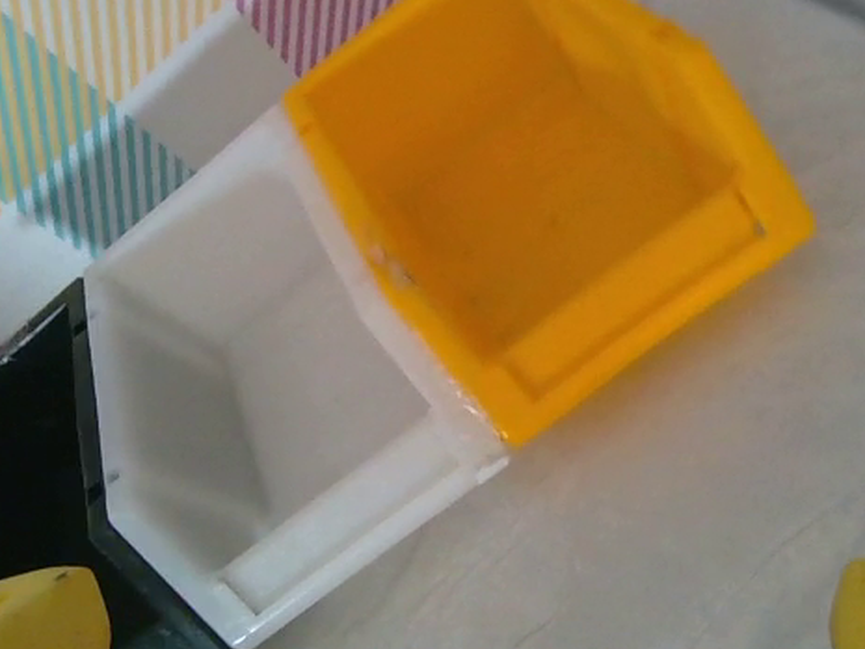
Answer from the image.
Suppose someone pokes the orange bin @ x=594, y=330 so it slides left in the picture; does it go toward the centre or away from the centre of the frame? Toward the centre
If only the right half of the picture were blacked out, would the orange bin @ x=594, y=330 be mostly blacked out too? Yes
